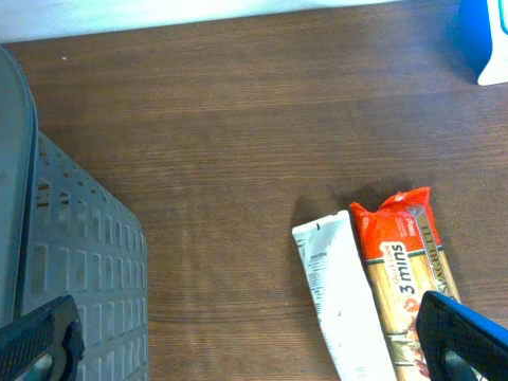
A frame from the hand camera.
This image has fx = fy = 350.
- Give the sideways, vertical and forward/back distances from the fingertips to the grey basket at (8, 201).
Options: 10cm to the left, 0cm up, 6cm forward | 10cm to the right, 0cm up, 6cm forward
- 10cm to the left, 0cm up, 6cm forward
